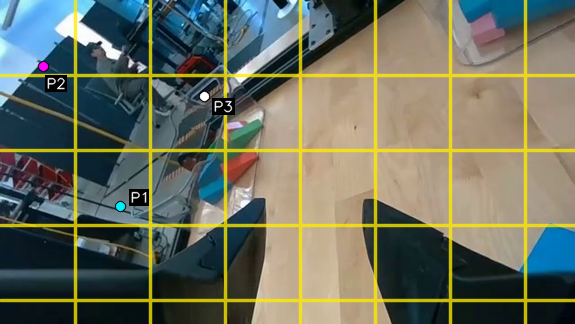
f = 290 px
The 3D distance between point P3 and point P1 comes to 150.1 inches.
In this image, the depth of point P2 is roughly 136.9 inches.
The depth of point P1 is 147.1 inches.
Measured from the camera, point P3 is 22.4 inches away.
